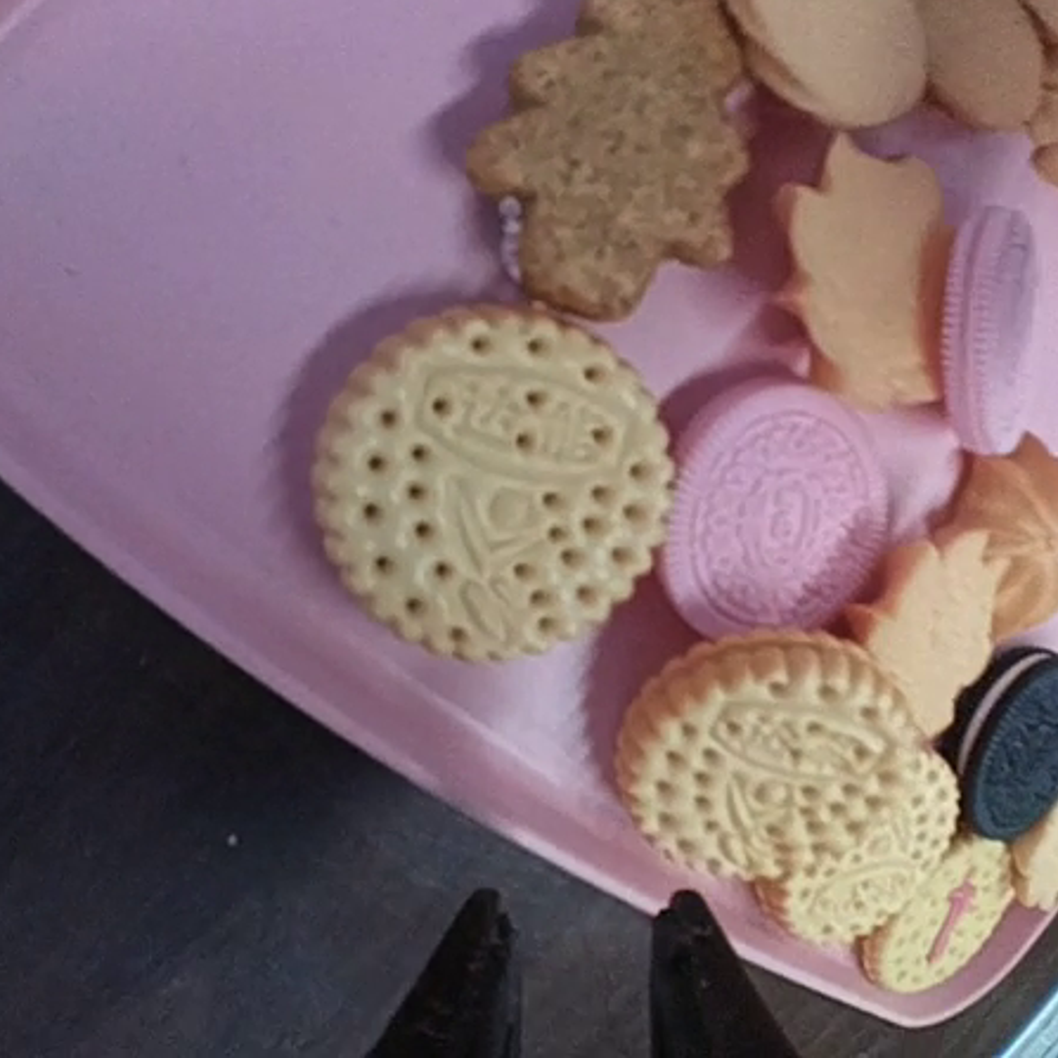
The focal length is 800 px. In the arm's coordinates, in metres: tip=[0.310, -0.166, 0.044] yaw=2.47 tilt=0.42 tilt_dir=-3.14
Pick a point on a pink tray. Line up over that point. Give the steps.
Pink tray: pixel (147, 181)
Spot straight below the gripper: (537, 844)
Offset right in the picture: about -0.051 m
Offset up in the picture: about 0.095 m
Picture right, in the arm's axes = (cos(yaw), sin(yaw)) = (cos(2.47), sin(2.47)) = (-0.783, 0.622)
Picture up, in the arm's axes = (-sin(yaw), cos(yaw)) = (-0.622, -0.783)
Move = offset right * picture right + offset up * picture up = -0.051 * (-0.783, 0.622) + 0.095 * (-0.622, -0.783) = (-0.019, -0.106) m
Goal = tip + move = (0.310, -0.166) + (-0.019, -0.106) = (0.291, -0.272) m
Length of the move = sqrt((-0.019)^2 + (-0.106)^2) = 0.108 m
Lined up already (within 0.02 m)? 0.108 >= 0.02, so no
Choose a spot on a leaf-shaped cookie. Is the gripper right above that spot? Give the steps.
Leaf-shaped cookie: pixel (869, 240)
Spot straight below the gripper: (537, 844)
Offset right in the picture: about 0.049 m
Offset up in the picture: about 0.090 m
Picture right, in the arm's axes = (cos(yaw), sin(yaw)) = (cos(2.47), sin(2.47)) = (-0.783, 0.622)
Picture up, in the arm's axes = (-sin(yaw), cos(yaw)) = (-0.622, -0.783)
Move = offset right * picture right + offset up * picture up = 0.049 * (-0.783, 0.622) + 0.090 * (-0.622, -0.783) = (-0.094, -0.040) m
Goal = tip + move = (0.310, -0.166) + (-0.094, -0.040) = (0.216, -0.206) m
Length of the move = sqrt((-0.094)^2 + (-0.040)^2) = 0.102 m
Lined up (within 0.02 m)? 0.102 >= 0.02, so no
